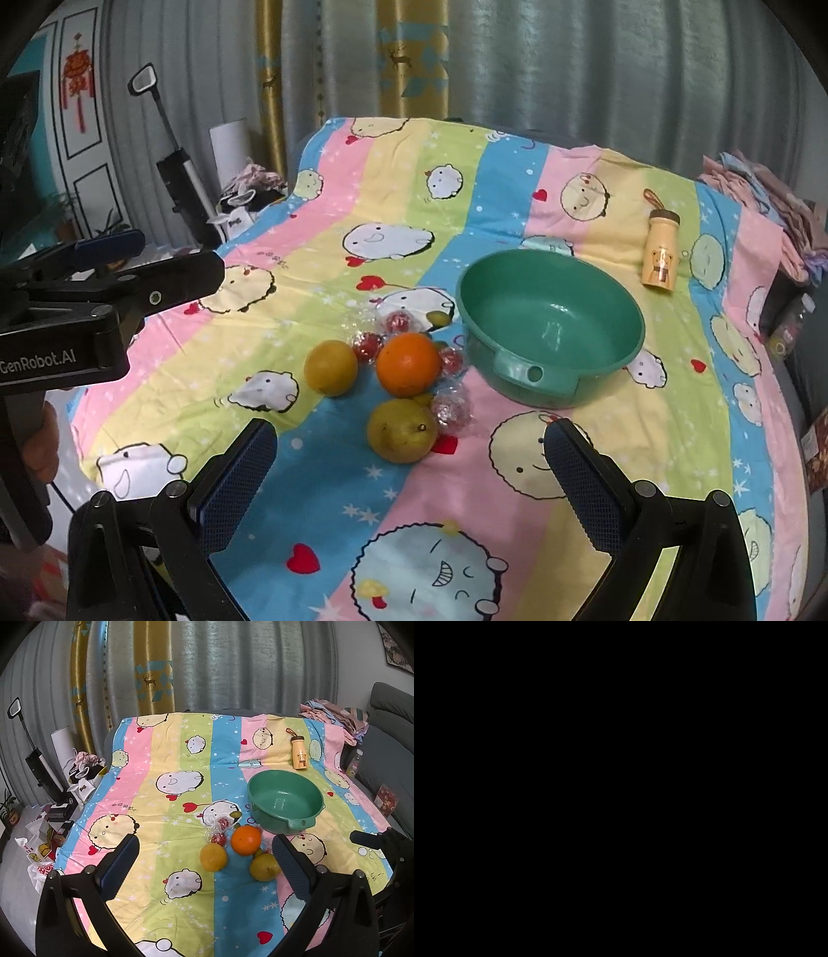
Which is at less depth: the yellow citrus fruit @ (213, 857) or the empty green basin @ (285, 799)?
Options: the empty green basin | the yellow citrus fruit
the yellow citrus fruit

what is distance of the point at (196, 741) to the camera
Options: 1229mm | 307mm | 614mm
614mm

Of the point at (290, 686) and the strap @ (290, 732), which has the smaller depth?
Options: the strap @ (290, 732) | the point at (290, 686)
the strap @ (290, 732)

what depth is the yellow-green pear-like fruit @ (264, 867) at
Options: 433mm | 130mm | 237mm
237mm

